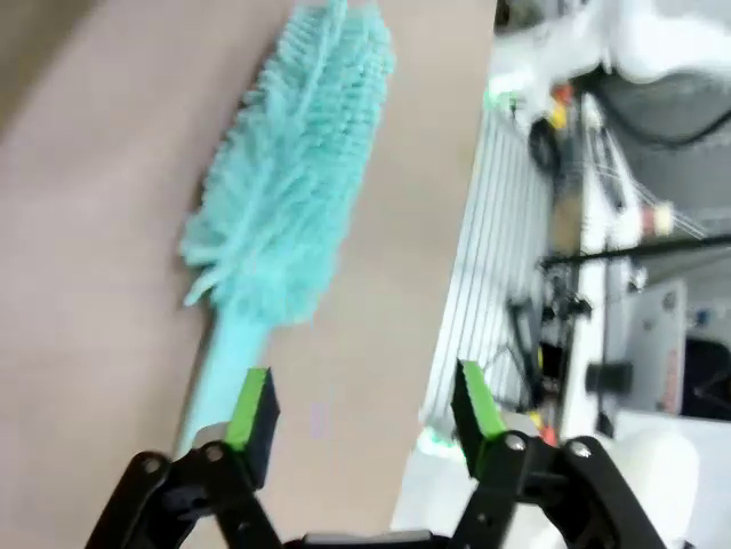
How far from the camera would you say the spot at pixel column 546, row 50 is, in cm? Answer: Around 65.7 cm.
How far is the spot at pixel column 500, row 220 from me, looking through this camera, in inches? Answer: Somewhere near 31.1 in.
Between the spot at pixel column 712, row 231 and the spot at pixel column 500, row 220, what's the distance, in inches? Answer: roughly 93.7 in
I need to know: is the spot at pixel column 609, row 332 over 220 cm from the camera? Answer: No.
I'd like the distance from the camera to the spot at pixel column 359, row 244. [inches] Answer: 14.1 in or so.
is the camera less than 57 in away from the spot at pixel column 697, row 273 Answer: No.
